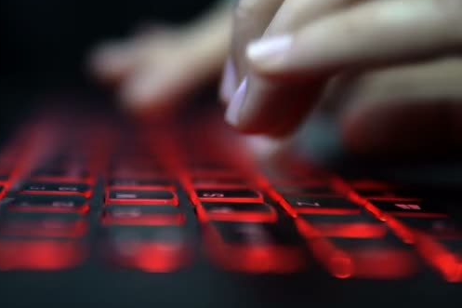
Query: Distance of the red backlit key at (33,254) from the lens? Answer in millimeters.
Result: 107 millimeters
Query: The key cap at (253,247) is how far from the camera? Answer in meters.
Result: 0.111 meters
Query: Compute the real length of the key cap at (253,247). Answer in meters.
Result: 0.016 meters
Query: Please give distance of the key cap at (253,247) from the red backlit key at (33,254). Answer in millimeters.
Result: 34 millimeters
